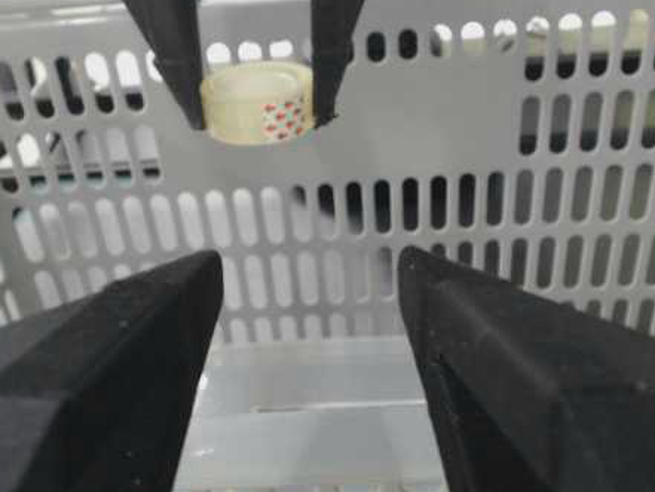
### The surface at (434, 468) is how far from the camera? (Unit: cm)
22.2

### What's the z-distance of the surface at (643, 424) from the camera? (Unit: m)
0.081

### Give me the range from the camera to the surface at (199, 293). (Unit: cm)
13.8

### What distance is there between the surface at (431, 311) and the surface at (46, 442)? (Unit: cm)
6.6

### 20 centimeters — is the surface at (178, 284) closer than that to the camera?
Yep

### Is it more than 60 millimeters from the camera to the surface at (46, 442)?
Yep

